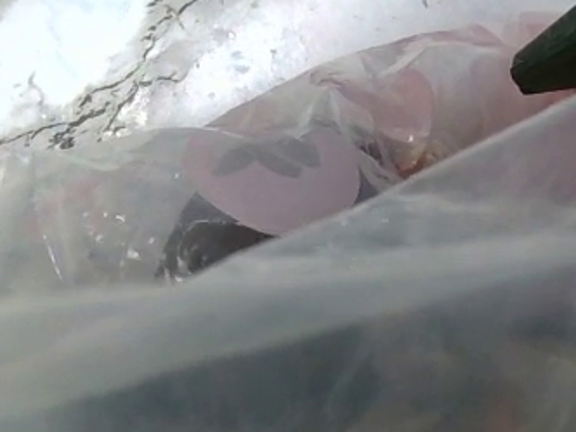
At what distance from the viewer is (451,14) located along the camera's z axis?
20.0 cm

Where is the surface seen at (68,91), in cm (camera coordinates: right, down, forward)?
(-5.2, -2.9, 17.1)

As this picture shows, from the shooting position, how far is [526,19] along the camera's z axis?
20.2 cm

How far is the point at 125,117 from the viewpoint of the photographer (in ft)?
0.573

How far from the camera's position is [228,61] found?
7.16 inches

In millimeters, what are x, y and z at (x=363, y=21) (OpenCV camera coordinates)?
(21, -53, 192)

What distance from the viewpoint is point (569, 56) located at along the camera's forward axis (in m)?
0.127

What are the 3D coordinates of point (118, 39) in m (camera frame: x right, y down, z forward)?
(-0.040, -0.042, 0.175)

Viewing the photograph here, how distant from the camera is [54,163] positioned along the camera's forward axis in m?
0.169

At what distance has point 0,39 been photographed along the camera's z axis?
16.8cm

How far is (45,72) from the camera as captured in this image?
17.0cm

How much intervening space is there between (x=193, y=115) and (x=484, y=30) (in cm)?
8.8

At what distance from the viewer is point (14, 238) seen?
163mm

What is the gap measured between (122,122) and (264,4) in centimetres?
4.8
